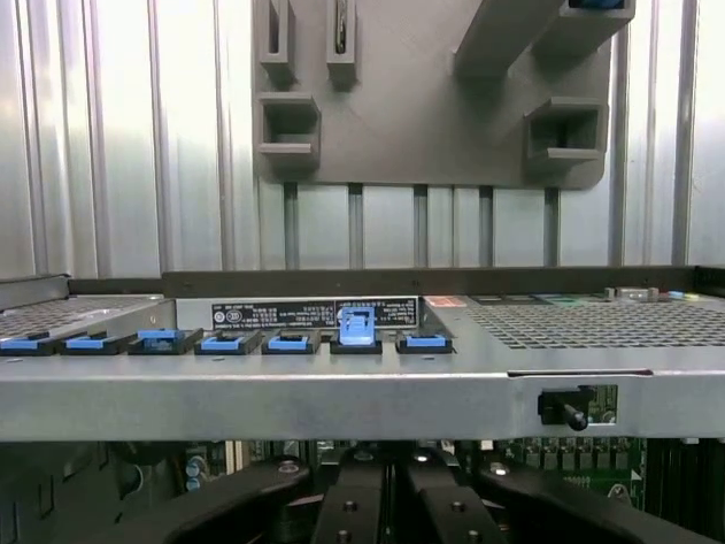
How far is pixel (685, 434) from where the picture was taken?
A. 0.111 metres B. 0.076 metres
A. 0.111 metres
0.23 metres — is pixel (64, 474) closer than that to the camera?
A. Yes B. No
A. Yes
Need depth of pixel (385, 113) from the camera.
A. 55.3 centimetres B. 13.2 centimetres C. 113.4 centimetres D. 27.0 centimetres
D. 27.0 centimetres
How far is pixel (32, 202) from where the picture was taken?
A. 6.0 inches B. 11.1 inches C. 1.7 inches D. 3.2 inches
B. 11.1 inches
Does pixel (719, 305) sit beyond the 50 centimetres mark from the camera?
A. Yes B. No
B. No
